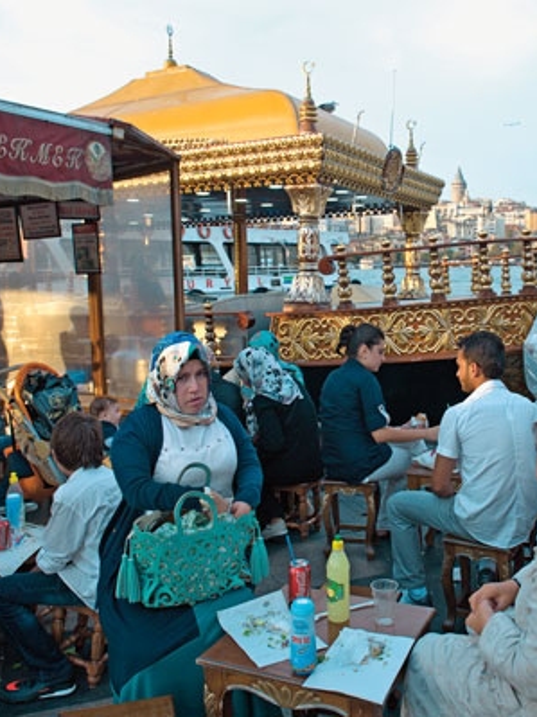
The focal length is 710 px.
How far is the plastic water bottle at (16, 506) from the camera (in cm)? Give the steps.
Edge pixels: (15, 472), (15, 541)
Physical size ≈ 37.6 cm
Size in the image = 541 - 472 = 69 px
Distance from the camera = focal length * physical size / size in the image = 710 * 37.6 / 69 = 386.9 cm
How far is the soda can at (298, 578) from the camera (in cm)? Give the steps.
Edge pixels: (299, 558), (299, 597)
Physical size ≈ 14.7 cm
Size in the image = 597 - 558 = 39 px
Distance from the camera = focal length * physical size / size in the image = 710 * 14.7 / 39 = 267.6 cm
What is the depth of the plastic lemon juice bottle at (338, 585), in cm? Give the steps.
Edge pixels: (337, 535), (337, 624)
Physical size ≈ 31.3 cm
Size in the image = 624 - 535 = 89 px
Distance from the camera = focal length * physical size / size in the image = 710 * 31.3 / 89 = 249.7 cm
